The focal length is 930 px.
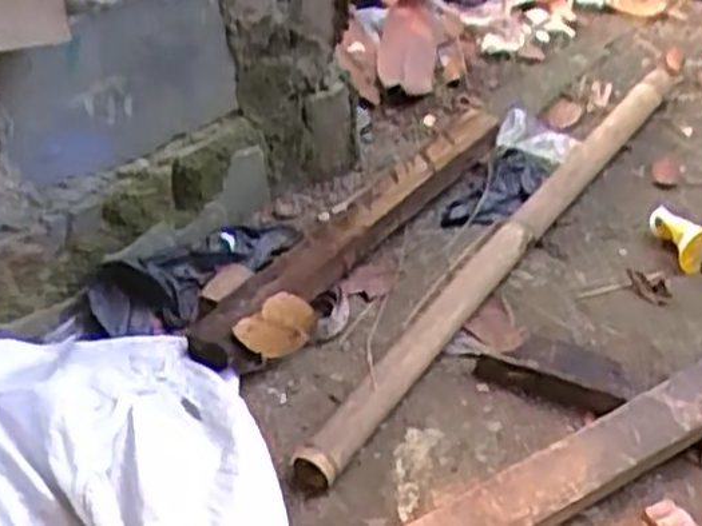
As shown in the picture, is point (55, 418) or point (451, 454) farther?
point (451, 454)

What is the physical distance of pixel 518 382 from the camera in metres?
1.115

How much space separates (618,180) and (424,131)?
1.101 feet

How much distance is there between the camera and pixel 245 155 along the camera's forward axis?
1.266 m

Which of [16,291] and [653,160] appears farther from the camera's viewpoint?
[653,160]

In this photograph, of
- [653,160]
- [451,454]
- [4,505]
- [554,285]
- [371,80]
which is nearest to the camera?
[4,505]

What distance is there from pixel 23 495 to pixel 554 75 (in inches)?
51.41

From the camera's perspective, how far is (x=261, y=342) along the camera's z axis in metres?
1.059

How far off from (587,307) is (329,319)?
0.356 m

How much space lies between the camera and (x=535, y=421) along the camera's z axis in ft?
3.569

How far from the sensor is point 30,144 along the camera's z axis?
3.575 feet

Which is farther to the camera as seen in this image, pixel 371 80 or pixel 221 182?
pixel 371 80

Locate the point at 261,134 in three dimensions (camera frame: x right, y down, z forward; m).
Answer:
(-0.129, -0.186, 1.338)

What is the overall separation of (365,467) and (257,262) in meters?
0.364

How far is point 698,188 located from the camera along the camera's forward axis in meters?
1.489

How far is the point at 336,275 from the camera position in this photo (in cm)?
121.7

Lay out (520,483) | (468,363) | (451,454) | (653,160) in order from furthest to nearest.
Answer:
(653,160)
(468,363)
(451,454)
(520,483)

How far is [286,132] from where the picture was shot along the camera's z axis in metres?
1.377

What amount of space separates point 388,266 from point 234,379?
311mm

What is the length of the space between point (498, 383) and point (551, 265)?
0.281 m

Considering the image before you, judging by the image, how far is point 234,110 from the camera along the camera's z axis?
1.284 m

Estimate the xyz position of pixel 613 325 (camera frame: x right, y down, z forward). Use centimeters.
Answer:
(34.3, 8.2, 123.3)

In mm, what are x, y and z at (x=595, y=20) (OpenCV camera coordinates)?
(513, -509, 1972)
